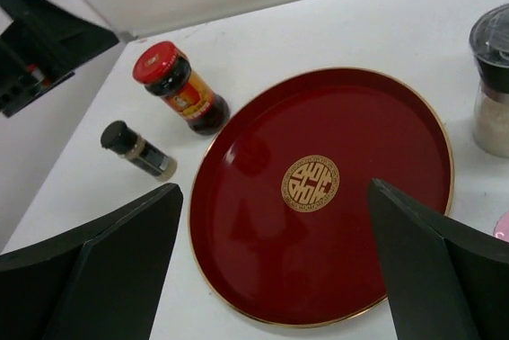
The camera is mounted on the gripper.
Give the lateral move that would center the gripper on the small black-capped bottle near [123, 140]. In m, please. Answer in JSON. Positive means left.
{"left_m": 0.198}

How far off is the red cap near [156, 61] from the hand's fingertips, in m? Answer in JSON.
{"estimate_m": 0.342}

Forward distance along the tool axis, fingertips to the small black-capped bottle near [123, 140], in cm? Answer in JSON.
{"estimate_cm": 20.8}

